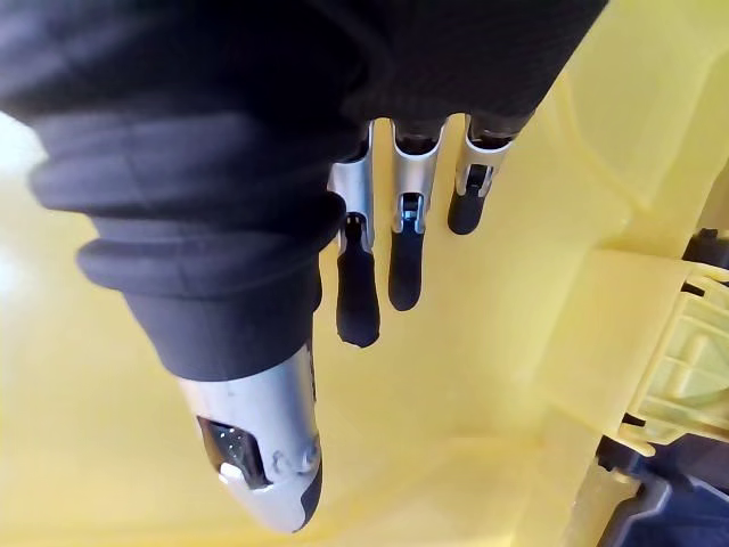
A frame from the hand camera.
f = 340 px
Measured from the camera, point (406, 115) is 7.1 cm away.
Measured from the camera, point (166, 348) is 6.2 cm away.
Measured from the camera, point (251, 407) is 6.7 cm away.
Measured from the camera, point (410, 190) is 12.1 cm away.
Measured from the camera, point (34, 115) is 4.6 cm away.
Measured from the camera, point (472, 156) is 12.2 cm away.
